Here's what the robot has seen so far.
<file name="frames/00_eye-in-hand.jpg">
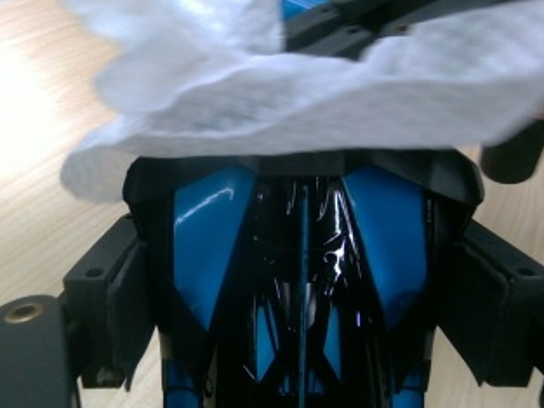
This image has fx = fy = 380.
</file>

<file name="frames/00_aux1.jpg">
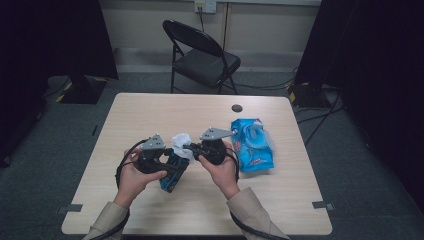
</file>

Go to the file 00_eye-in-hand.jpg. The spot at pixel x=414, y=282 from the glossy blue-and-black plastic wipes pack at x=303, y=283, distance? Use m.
About 0.023 m, straight-line.
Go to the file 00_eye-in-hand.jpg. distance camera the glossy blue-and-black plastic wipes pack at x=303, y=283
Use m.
Approximately 0.076 m.
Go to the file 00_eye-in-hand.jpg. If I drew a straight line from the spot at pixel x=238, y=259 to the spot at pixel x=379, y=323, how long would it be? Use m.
Best guess: 0.031 m.
